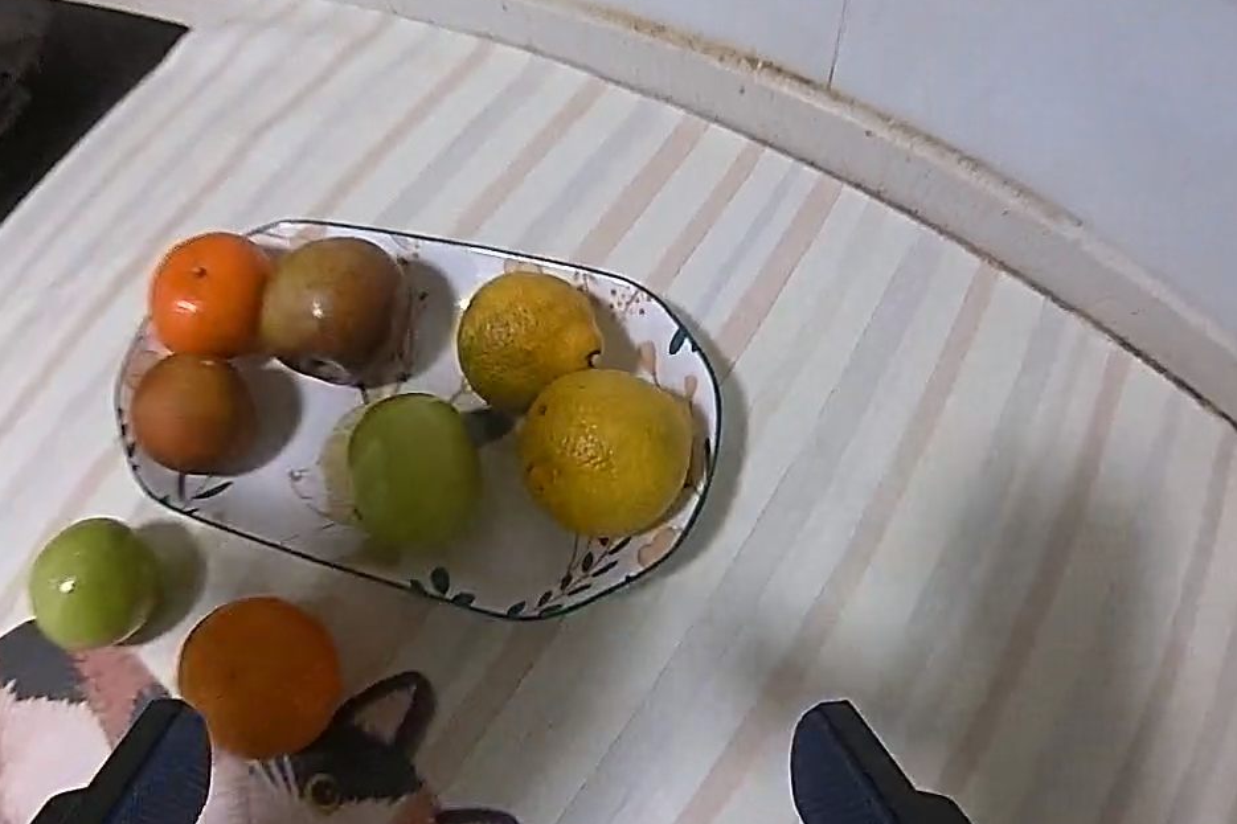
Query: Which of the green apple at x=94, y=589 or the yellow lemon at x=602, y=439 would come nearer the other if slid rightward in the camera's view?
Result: The green apple
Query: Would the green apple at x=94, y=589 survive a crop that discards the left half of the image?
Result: No
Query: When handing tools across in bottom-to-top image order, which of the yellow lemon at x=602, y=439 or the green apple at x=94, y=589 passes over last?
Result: The yellow lemon
